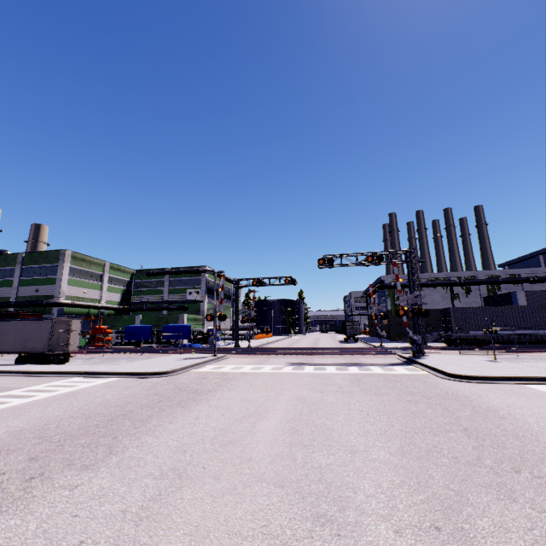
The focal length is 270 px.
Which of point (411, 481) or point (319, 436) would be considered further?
point (319, 436)

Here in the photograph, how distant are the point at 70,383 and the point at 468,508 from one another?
1714cm

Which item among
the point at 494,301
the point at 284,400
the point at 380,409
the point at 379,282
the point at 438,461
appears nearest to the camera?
the point at 438,461

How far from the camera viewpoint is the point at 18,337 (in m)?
22.4

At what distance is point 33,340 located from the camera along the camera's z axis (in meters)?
22.0

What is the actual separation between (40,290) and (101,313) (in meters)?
9.43

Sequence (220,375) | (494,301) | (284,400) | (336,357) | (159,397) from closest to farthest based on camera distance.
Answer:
1. (284,400)
2. (159,397)
3. (220,375)
4. (336,357)
5. (494,301)

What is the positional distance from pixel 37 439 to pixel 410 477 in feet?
28.5

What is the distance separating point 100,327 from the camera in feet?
127

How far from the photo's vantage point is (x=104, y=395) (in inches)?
454

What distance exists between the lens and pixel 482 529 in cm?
364

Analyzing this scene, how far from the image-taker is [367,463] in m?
5.43

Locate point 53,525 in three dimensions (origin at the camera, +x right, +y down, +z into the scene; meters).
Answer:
(-3.11, 3.57, 3.86)

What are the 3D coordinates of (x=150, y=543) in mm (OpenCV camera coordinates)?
(-1572, 3468, 3506)

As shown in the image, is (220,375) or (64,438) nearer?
(64,438)

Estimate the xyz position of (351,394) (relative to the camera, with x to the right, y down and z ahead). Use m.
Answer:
(3.13, 4.87, 10.95)

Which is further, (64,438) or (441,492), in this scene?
(64,438)

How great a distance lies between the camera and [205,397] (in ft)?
35.9

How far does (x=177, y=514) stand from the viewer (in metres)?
4.05

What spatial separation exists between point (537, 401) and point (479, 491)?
7812 mm

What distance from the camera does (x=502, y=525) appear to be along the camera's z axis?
3.69 metres

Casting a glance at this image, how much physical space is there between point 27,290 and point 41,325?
91.9ft

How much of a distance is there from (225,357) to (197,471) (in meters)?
20.1
